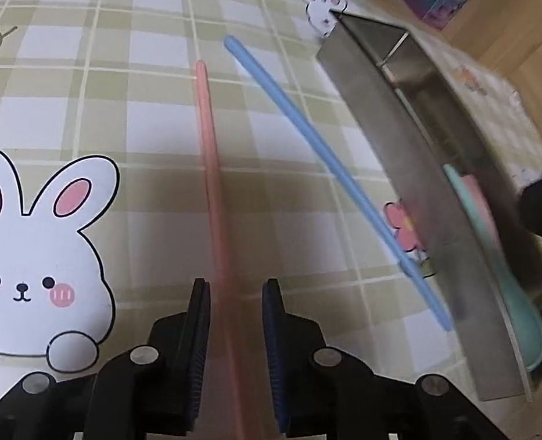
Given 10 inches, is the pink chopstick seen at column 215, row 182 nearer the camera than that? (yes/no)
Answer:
yes
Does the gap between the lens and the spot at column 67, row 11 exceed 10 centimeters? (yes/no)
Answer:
yes
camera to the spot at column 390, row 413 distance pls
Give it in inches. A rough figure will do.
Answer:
3
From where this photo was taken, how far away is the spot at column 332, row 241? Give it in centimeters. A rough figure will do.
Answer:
18
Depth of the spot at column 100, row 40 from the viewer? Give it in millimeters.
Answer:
169
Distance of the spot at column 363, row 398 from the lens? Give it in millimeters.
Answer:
67
